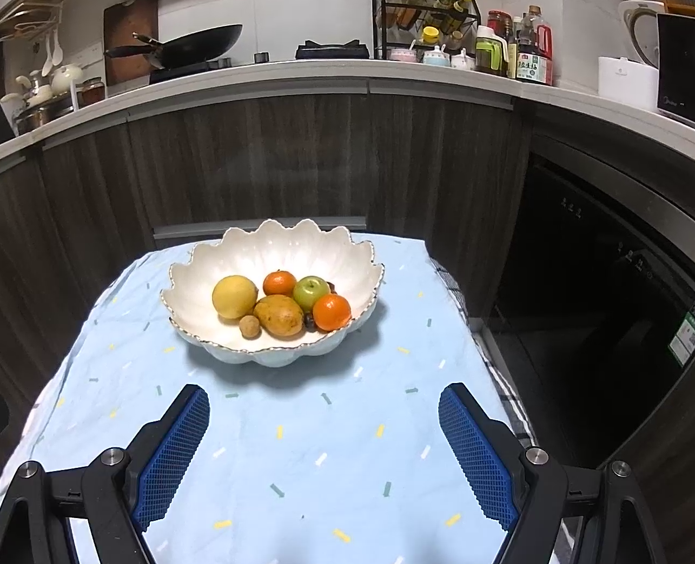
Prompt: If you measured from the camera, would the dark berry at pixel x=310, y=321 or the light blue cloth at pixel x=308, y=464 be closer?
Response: the light blue cloth

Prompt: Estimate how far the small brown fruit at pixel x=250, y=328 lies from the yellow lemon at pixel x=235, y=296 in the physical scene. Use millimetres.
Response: about 45 mm

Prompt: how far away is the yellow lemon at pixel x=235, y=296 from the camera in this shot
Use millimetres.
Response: about 394 mm

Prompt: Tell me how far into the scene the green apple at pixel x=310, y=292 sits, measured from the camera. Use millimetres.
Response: about 407 mm

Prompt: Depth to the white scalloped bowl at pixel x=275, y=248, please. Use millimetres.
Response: about 521 mm

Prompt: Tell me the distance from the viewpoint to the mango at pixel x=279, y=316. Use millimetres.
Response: about 380 mm

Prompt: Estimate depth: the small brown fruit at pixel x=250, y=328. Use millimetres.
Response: about 385 mm

